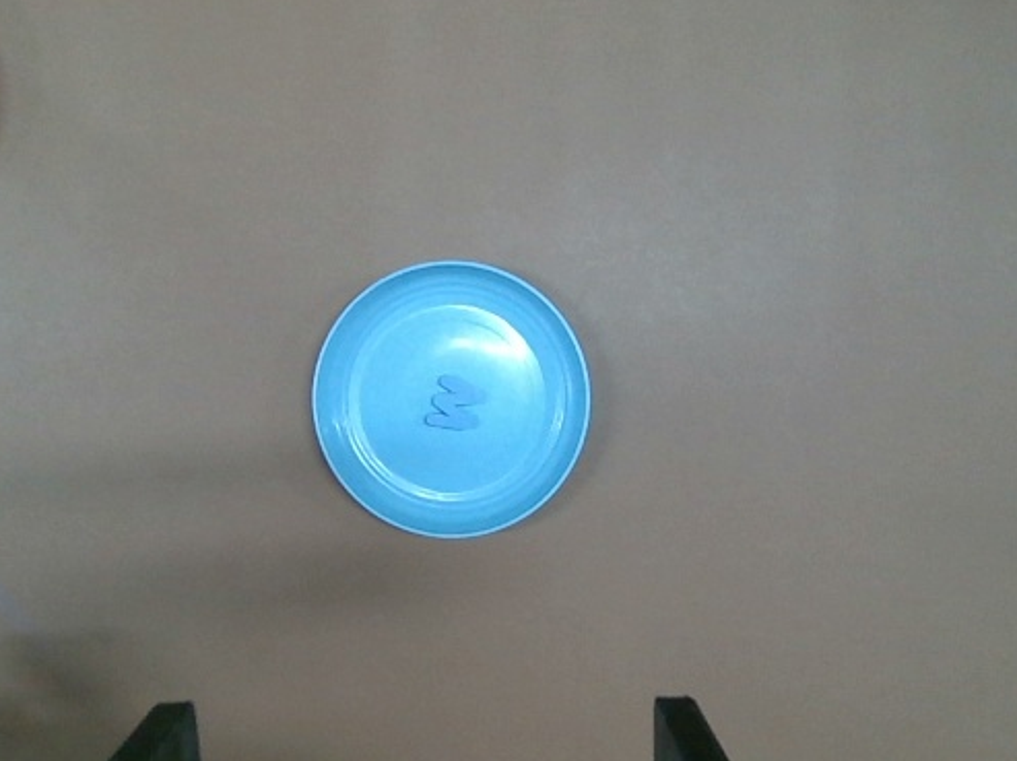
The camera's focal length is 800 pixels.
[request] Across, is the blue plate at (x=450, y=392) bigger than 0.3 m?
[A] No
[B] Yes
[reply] [A]
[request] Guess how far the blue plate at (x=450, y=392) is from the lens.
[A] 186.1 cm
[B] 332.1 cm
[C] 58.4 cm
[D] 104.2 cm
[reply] [C]
